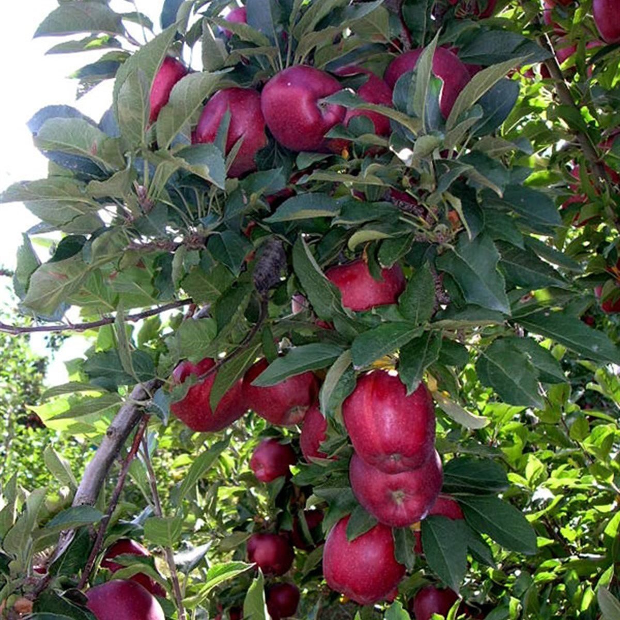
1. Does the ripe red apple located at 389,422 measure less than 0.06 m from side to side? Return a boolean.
False
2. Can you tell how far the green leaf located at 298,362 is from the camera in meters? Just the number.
0.990
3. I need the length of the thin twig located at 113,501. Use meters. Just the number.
0.157
